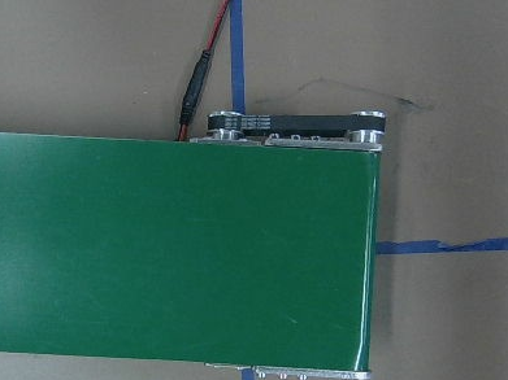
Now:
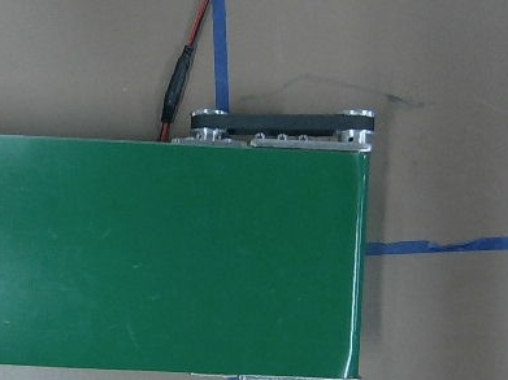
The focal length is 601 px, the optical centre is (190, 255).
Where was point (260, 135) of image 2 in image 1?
[274, 135]
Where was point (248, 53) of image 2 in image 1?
[264, 58]
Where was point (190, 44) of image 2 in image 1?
[208, 50]
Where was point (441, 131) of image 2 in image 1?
[451, 134]
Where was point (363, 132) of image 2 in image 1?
[373, 133]
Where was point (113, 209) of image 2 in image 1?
[133, 205]
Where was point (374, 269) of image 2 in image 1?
[385, 267]
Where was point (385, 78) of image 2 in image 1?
[396, 82]
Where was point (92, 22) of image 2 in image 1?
[114, 29]
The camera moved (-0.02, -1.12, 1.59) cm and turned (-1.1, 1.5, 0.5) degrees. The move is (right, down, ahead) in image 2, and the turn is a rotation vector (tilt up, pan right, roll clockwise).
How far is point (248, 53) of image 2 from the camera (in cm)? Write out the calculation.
Same point in image 1: (264, 58)
Lens distortion: small
With the camera's turn undone = (264, 58) rotated by (1.1, -1.5, -0.5) degrees = (247, 45)
Shift in y = 45 - 53 = -8 px, too small to triangulate
Estimated depth ≈ 45.8 cm
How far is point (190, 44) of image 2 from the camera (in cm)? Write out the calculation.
Same point in image 1: (208, 50)
Lens distortion: small
With the camera's turn undone = (208, 50) rotated by (1.1, -1.5, -0.5) degrees = (190, 37)
Shift in y = 37 - 44 = -7 px, too small to triangulate
Estimated depth ≈ 45.0 cm
